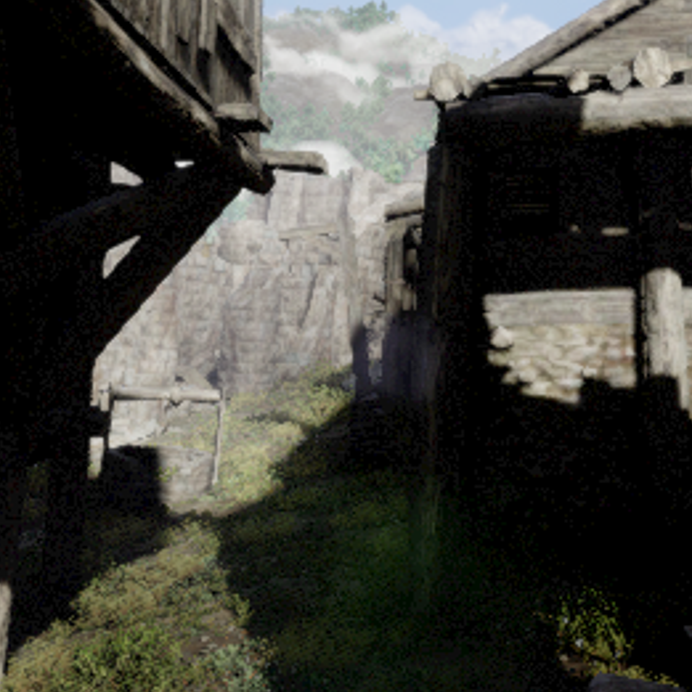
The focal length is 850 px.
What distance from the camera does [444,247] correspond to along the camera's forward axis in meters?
8.92

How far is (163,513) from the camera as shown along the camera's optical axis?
15.4 m

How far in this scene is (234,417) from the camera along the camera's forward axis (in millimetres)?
22073

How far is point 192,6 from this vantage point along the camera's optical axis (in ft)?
19.7

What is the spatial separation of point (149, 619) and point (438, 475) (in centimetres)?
347

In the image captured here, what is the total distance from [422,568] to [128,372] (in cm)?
1607

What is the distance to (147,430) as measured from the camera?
2186 cm

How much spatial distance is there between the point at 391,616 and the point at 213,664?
71.8 inches

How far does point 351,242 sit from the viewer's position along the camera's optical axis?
16.9 m

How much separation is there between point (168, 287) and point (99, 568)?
40.5 ft

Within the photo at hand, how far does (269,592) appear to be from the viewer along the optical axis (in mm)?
10114

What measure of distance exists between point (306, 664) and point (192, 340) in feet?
83.5

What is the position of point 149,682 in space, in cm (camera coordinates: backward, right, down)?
(-805, -169, 285)

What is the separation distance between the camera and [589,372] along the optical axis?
10673 mm

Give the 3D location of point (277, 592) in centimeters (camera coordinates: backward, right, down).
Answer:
(-1053, -78, 277)

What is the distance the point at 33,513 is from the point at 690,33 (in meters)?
14.2

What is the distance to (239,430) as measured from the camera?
71.7 feet

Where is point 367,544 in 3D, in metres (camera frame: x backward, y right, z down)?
(-11.97, 0.32, 2.56)
